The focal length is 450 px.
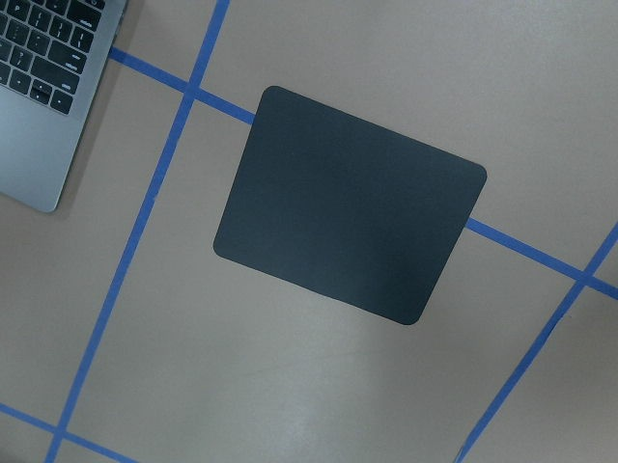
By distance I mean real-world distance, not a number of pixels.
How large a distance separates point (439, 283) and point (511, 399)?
14.7cm

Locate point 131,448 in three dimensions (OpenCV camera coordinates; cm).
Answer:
(-19.3, 23.8, 48.4)

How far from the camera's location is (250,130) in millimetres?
391

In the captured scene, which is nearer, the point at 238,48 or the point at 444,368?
the point at 238,48

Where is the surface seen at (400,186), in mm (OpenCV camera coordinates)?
(81, -39, 396)

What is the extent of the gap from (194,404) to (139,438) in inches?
3.07

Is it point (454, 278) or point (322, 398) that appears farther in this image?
point (322, 398)

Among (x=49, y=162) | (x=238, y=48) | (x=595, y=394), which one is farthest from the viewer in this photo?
(x=595, y=394)

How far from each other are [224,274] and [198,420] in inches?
6.61

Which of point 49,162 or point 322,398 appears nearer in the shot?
point 49,162

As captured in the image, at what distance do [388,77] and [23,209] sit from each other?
1.170ft

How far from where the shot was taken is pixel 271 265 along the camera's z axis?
422 millimetres

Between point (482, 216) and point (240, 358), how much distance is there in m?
0.270

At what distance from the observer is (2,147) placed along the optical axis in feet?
1.309

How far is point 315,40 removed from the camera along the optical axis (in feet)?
1.212

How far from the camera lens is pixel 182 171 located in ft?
1.324

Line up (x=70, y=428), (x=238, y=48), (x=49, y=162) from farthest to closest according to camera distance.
(x=70, y=428) → (x=49, y=162) → (x=238, y=48)

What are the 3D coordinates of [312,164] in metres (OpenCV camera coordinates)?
(0.003, -0.058, 0.395)

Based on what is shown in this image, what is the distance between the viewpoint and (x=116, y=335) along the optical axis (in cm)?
45.0

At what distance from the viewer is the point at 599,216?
39.4cm

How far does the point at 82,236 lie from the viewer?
424 millimetres

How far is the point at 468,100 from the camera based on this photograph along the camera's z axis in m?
0.375

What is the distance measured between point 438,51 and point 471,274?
199mm
